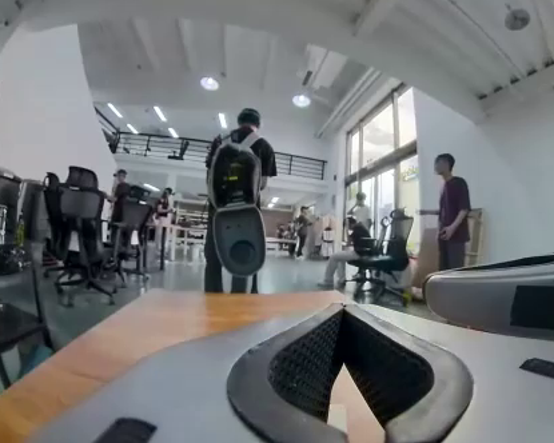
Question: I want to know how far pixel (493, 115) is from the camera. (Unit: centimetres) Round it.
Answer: 135 centimetres, roughly.

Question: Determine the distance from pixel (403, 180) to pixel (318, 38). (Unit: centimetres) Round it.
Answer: 332 centimetres or so.

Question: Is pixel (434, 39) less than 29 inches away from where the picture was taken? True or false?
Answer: False

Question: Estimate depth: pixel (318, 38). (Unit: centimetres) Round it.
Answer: Estimated at 126 centimetres.

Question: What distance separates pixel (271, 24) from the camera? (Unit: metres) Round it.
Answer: Estimated at 1.21 metres.

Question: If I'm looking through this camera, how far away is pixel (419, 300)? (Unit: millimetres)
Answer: About 2043 millimetres from the camera.

